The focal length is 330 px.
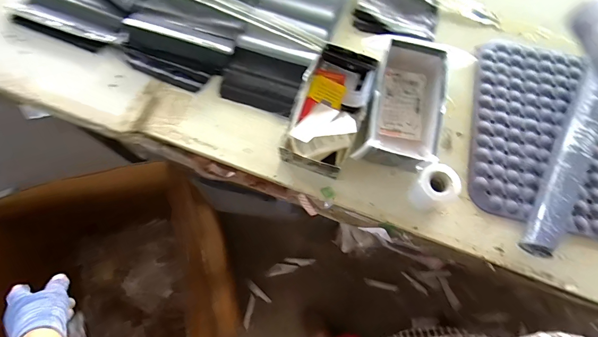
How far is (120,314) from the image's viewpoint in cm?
113.9

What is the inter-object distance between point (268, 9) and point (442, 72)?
333mm

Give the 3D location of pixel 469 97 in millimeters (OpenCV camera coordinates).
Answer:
(303, -127, 581)

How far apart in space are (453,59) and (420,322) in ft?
3.455

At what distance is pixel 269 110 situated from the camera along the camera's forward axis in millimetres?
590

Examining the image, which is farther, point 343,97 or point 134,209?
point 134,209

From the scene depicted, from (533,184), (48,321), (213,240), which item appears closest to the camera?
(48,321)

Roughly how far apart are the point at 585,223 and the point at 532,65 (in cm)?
29.1

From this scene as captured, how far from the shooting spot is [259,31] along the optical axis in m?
0.594

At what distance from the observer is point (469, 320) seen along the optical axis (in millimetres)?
1241

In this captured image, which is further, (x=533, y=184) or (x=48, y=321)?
(x=533, y=184)

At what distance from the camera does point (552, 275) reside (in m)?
0.503

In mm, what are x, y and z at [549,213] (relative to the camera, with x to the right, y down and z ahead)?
(372, 67, 484)

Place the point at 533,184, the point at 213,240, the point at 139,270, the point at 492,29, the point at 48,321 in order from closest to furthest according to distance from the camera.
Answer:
the point at 48,321 → the point at 533,184 → the point at 492,29 → the point at 213,240 → the point at 139,270

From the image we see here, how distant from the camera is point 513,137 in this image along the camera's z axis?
1.864ft

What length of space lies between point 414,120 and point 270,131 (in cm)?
25.6

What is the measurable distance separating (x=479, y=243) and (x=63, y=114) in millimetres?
727

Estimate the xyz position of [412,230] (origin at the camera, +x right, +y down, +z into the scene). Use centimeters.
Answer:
(18.5, 10.2, 53.3)

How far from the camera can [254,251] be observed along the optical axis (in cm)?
130.3

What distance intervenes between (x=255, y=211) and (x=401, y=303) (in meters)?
0.678

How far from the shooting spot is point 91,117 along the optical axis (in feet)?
1.833

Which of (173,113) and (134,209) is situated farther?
(134,209)

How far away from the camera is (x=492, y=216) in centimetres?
53.5
